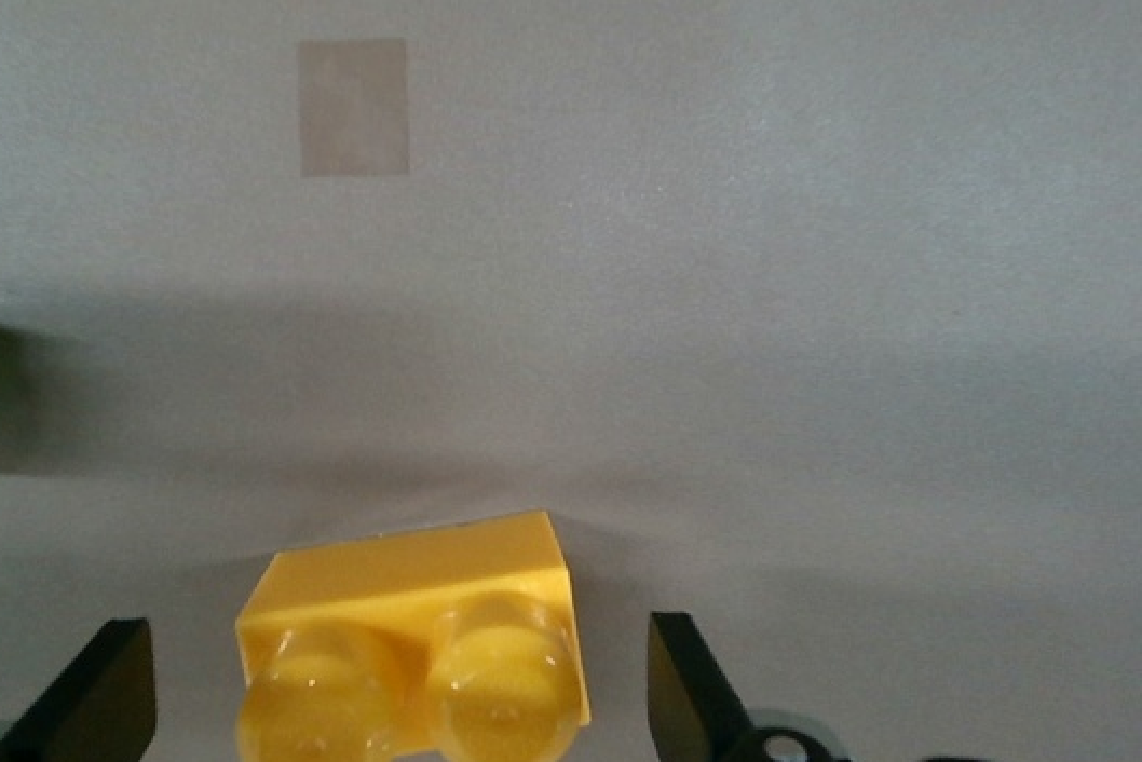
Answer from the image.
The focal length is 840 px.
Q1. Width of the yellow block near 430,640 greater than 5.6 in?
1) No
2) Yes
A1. 1)

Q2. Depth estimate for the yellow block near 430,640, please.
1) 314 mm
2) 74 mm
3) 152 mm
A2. 3)

